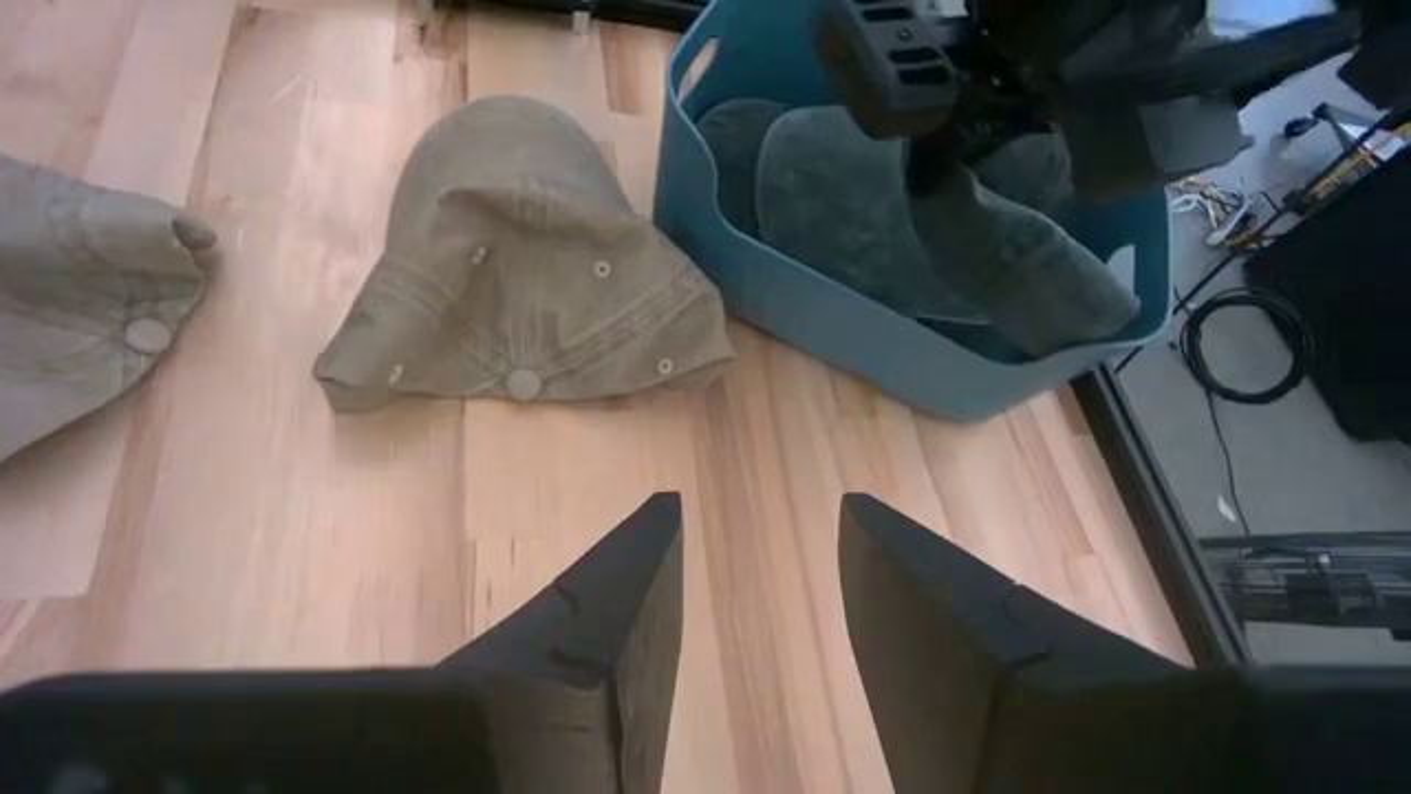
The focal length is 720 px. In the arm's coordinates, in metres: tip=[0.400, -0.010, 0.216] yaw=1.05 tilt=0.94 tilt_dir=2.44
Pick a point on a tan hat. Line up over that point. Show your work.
Tan hat: pixel (532, 301)
Going straight down, the gripper lands at: (587, 726)
Gap right in the image ~ -0.048 m
Gap up in the image ~ 0.182 m
Image right, in the arm's axes = (cos(yaw), sin(yaw)) = (cos(1.05), sin(1.05)) = (0.498, 0.867)
Image up, in the arm's axes = (-sin(yaw), cos(yaw)) = (-0.867, 0.498)
Move = gap right * image right + gap up * image up = -0.048 * (0.498, 0.867) + 0.182 * (-0.867, 0.498) = (-0.182, 0.049) m
Goal = tip + move = (0.400, -0.010) + (-0.182, 0.049) = (0.218, 0.039) m
Length of the move = sqrt((-0.182)**2 + 0.049**2) = 0.188 m
Lined up before moving (within 0.02 m)? 0.188 >= 0.02, so no
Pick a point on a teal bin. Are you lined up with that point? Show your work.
Teal bin: pixel (962, 384)
Going straight down, the gripper lands at: (587, 726)
Gap right in the image ~ 0.178 m
Gap up in the image ~ 0.168 m
Image right, in the arm's axes = (cos(yaw), sin(yaw)) = (cos(1.05), sin(1.05)) = (0.498, 0.867)
Image up, in the arm's axes = (-sin(yaw), cos(yaw)) = (-0.867, 0.498)
Move = gap right * image right + gap up * image up = 0.178 * (0.498, 0.867) + 0.168 * (-0.867, 0.498) = (-0.057, 0.238) m
Goal = tip + move = (0.400, -0.010) + (-0.057, 0.238) = (0.343, 0.228) m
Length of the move = sqrt((-0.057)**2 + 0.238**2) = 0.245 m
Lined up (within 0.02 m)? 0.245 >= 0.02, so no
